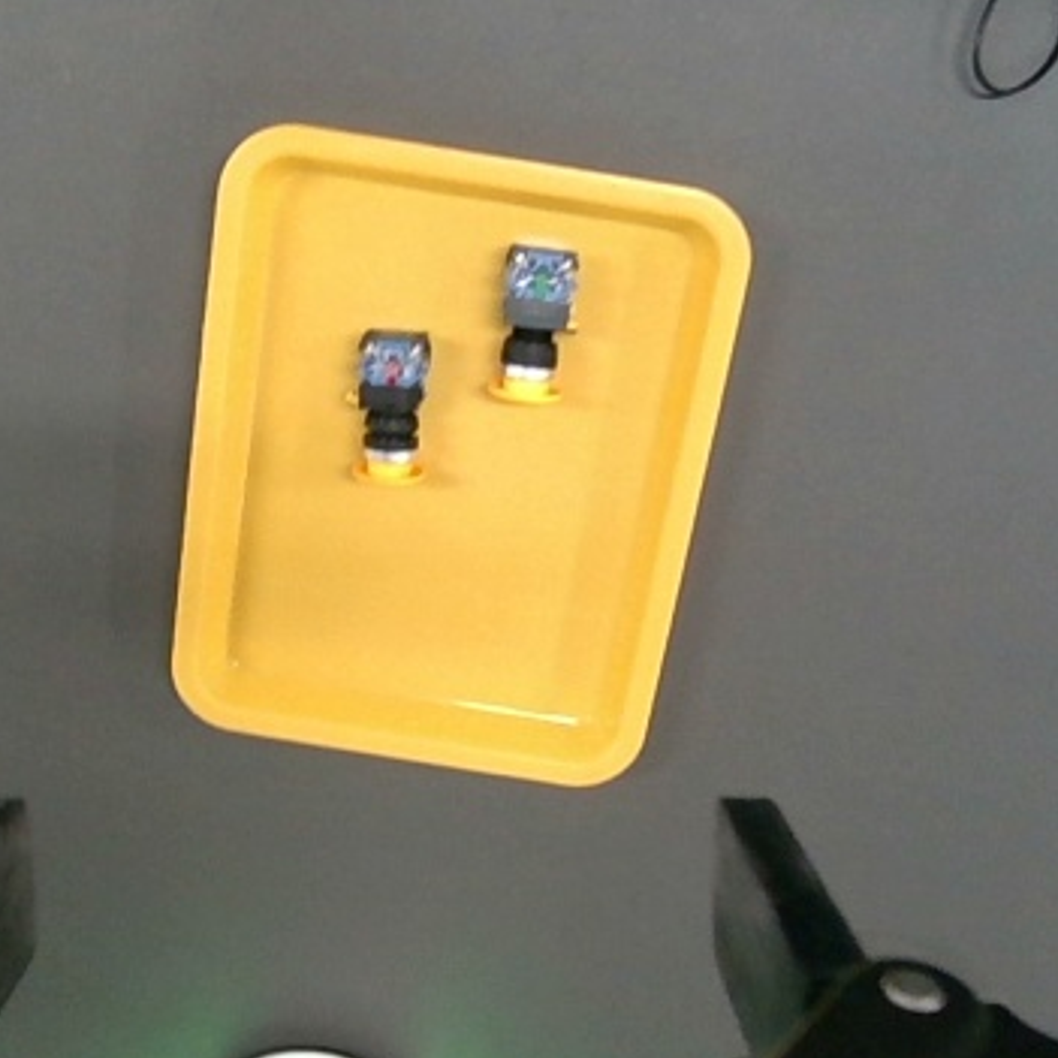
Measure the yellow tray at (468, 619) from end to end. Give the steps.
Physical span ≈ 33.6 cm
Opposite edges: (400, 755), (496, 157)
Span in pixels = √((496 − 400)² + (755 − 157)²) = 606 px
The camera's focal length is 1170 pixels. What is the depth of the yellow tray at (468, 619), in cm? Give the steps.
Distance = focal length × physical span ÷ span in pixels = 1170 × 33.6 ÷ 606 = 64.9 cm
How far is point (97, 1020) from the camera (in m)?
0.755
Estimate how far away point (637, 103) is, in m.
0.587
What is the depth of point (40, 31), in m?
0.594
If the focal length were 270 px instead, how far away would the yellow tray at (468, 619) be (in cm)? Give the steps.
Distance = focal length × physical span ÷ span in pixels = 270 × 33.6 ÷ 606 = 15.0 cm
